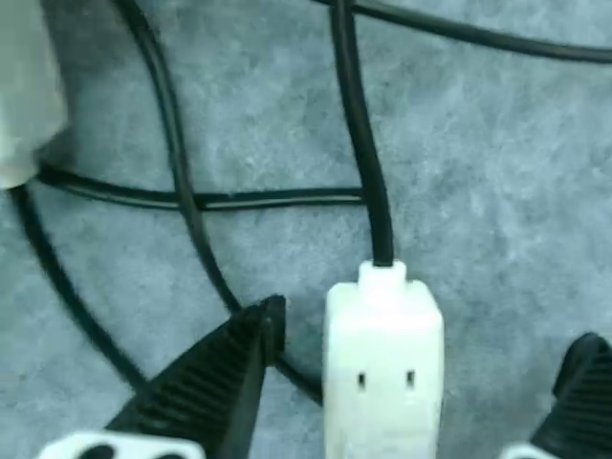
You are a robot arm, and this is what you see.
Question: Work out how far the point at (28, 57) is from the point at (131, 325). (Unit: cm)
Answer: Approximately 7.9 cm.

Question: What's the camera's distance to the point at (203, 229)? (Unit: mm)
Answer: 119 mm or so.

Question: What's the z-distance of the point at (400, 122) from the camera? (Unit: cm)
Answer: 10.6 cm, roughly.

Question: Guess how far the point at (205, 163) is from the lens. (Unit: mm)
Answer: About 114 mm from the camera.

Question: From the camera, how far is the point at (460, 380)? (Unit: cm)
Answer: Depth: 13.3 cm.

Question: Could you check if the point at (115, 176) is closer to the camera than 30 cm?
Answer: Yep

